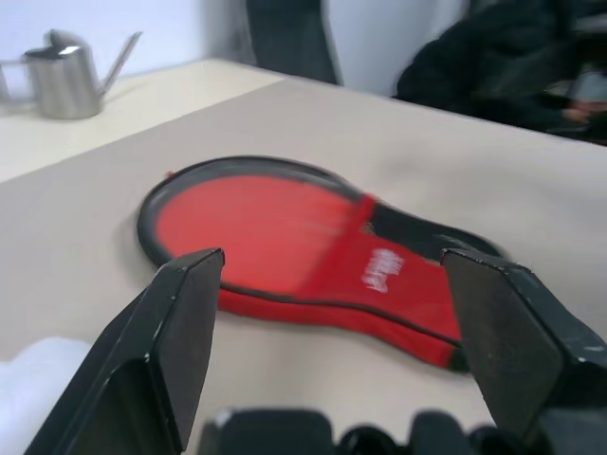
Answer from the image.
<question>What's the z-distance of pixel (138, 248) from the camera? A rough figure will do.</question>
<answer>27 centimeters.</answer>
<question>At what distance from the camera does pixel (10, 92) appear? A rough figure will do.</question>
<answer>50 centimeters.</answer>
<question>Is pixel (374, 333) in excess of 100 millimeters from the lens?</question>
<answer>Yes.</answer>
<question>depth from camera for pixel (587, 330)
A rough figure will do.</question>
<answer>6 centimeters.</answer>
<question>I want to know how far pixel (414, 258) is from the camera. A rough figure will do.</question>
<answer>25 centimeters.</answer>
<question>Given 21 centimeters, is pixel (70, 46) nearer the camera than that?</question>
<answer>No.</answer>
